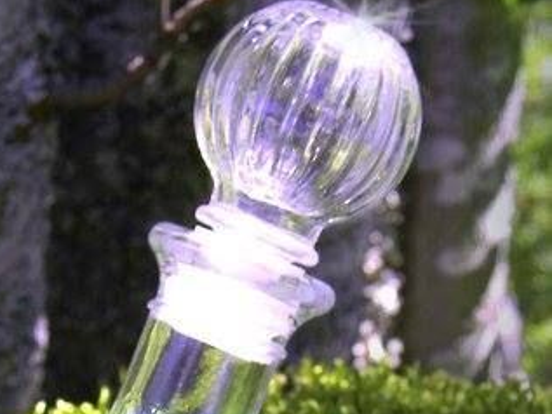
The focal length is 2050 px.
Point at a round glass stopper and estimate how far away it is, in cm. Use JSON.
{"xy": [307, 115], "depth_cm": 40.8}
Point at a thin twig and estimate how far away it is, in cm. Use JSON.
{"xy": [168, 28], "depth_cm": 63.6}
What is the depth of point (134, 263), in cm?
77.8
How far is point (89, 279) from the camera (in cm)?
78.6
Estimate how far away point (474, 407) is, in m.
0.586
